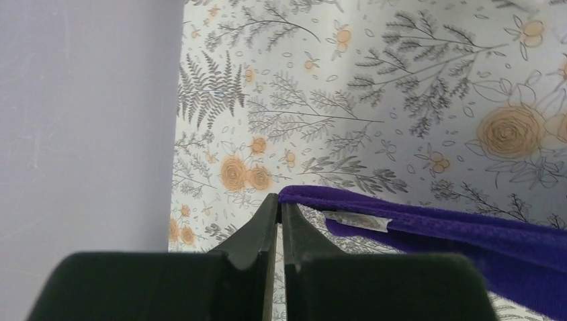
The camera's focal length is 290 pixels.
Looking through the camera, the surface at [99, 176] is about 40 centimetres away.
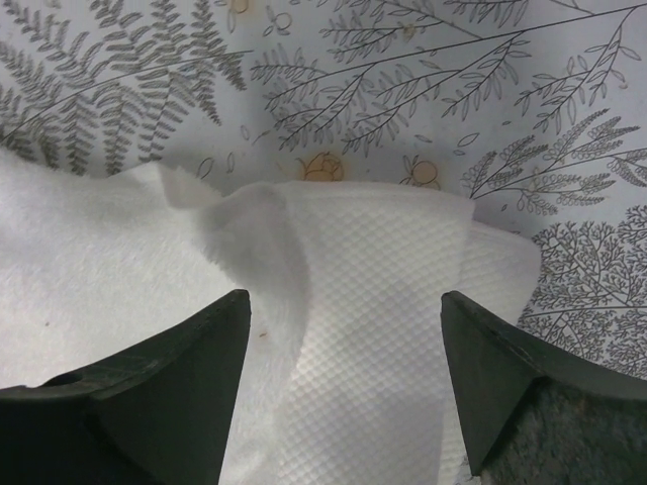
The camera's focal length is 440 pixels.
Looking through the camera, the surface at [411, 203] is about 18 centimetres away.
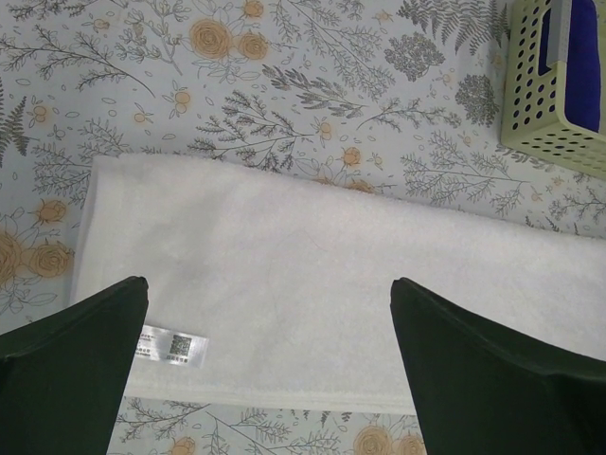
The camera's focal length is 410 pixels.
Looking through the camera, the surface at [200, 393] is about 33 centimetres away.
